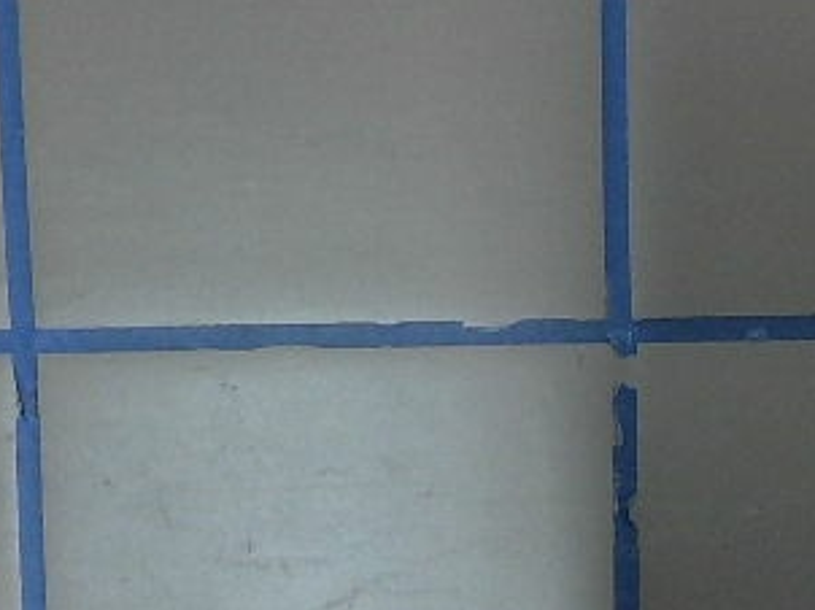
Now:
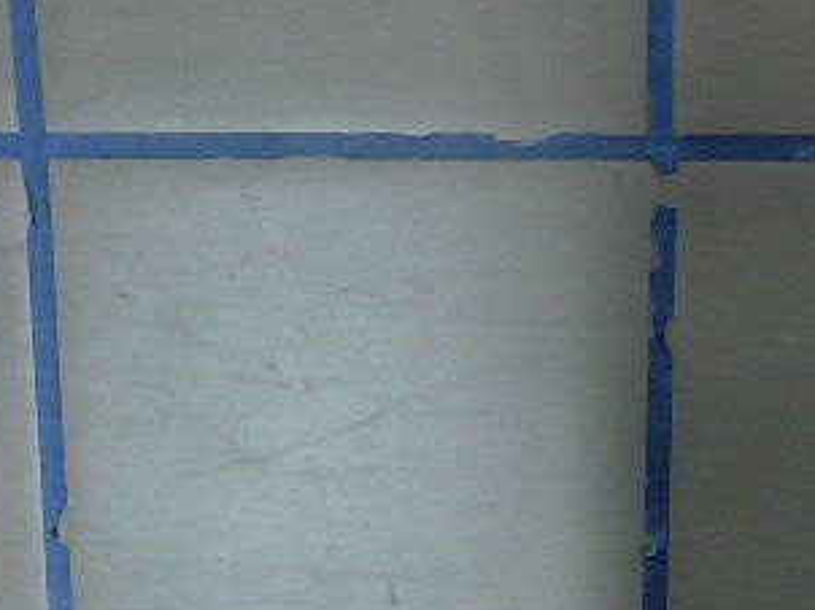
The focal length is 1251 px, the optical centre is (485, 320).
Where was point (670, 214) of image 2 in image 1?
[631, 393]
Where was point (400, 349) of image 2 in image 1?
[375, 529]
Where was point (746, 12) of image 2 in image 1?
[695, 203]
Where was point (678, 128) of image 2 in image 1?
[636, 312]
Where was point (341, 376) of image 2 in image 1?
[318, 556]
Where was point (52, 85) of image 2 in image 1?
[43, 284]
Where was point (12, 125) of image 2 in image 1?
[4, 322]
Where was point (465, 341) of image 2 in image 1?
[437, 520]
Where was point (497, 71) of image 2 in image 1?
[463, 263]
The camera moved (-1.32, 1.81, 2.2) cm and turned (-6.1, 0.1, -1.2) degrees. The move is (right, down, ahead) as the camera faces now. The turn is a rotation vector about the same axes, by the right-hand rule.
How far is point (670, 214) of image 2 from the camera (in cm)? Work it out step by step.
Same point in image 1: (631, 393)
Lens distortion: small
Without the rotation = (631, 393) rotated by (6.1, -0.1, 1.2) degrees = (629, 263)
Parallax in y = 263 - 214 = 49 px
Pixels from centre = 263 - 320 = -57 px
Depth = (focal length * move down - pixels from centre * move ahead) / parallax = (1251 * 1.81 - (-57) * 2.2) / 49 = (2264.31 - (-125.4)) / 49 = 2389.71 / 49 = 48.8 cm
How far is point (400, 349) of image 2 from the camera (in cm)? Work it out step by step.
Same point in image 1: (375, 529)
Lens distortion: small
Without the rotation = (375, 529) rotated by (6.1, -0.1, 1.2) degrees = (371, 392)
Parallax in y = 392 - 349 = 43 px
Pixels from centre = 392 - 320 = 72 px
Depth = (focal length * move down - pixels from centre * move ahead) / parallax = (1251 * 1.81 - 72 * 2.2) / 43 = (2264.31 - 158.4) / 43 = 2105.91 / 43 = 49.0 cm
